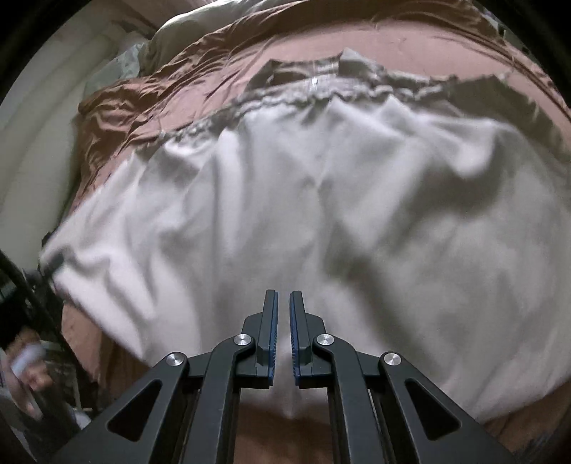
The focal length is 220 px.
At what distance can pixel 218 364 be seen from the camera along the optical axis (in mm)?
67

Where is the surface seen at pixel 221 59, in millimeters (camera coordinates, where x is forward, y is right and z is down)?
(445, -171, -503)

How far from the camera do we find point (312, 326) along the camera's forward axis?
9.5cm

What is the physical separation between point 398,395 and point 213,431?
0.054 metres

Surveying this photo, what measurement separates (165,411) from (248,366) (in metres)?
0.036

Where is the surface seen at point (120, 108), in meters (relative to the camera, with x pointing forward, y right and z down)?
(0.487, -0.530, -0.438)

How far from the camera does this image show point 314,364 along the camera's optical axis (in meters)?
0.074

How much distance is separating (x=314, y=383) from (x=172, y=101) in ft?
2.184

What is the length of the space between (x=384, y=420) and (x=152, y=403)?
0.080m

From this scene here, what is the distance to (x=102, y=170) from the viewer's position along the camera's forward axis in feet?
1.619

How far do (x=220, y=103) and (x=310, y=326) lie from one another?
1.429 feet

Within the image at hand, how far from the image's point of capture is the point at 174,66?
0.497 metres

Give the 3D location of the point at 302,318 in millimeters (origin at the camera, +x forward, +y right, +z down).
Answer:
(98, 8, 34)

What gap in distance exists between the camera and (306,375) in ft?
0.227

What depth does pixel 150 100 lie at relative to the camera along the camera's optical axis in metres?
0.491

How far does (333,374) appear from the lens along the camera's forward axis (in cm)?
6.6

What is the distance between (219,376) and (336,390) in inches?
1.46

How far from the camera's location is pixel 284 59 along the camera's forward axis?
34.5 centimetres
